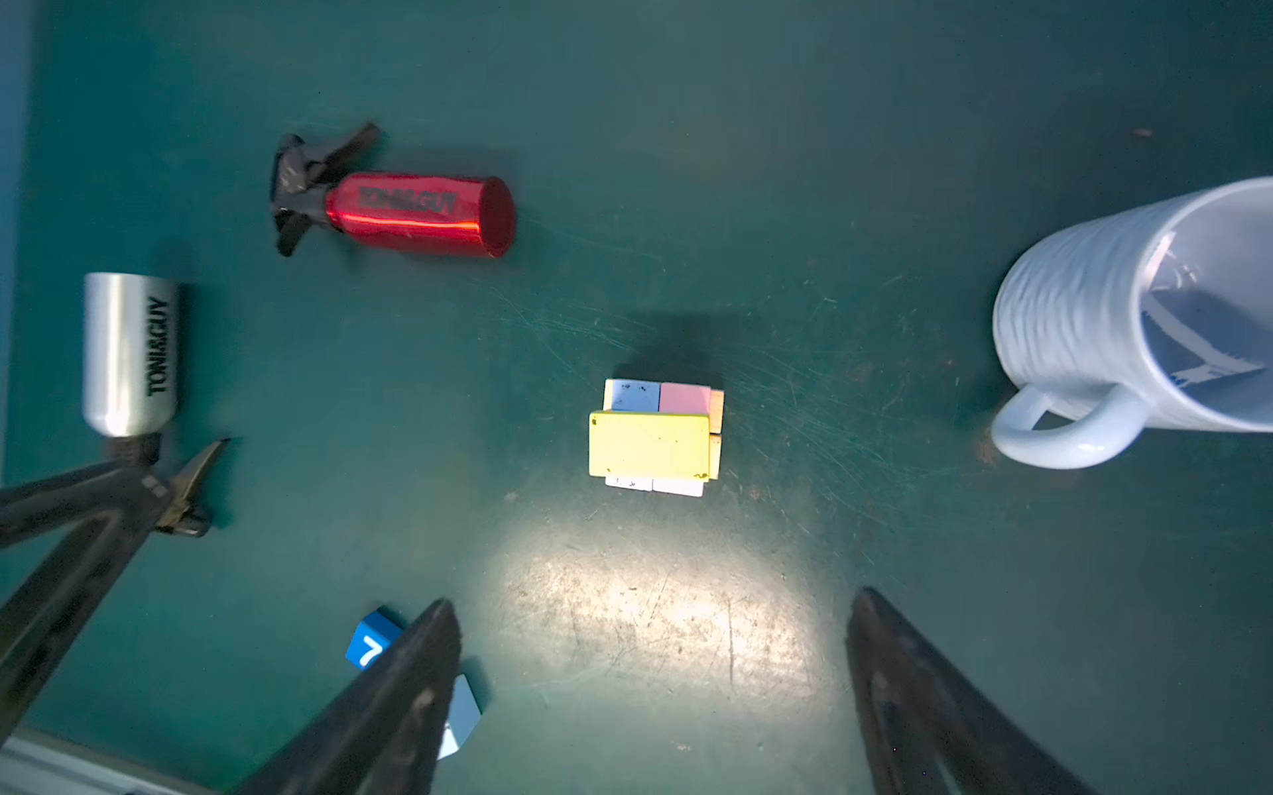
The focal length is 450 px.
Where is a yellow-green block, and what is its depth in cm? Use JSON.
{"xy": [638, 445], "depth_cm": 22.1}
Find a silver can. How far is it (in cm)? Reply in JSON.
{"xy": [130, 305], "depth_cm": 32.5}
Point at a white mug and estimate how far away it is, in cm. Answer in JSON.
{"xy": [1134, 305], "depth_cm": 17.6}
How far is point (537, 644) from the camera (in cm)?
30.9
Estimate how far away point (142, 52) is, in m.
0.374
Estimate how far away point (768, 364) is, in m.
0.282
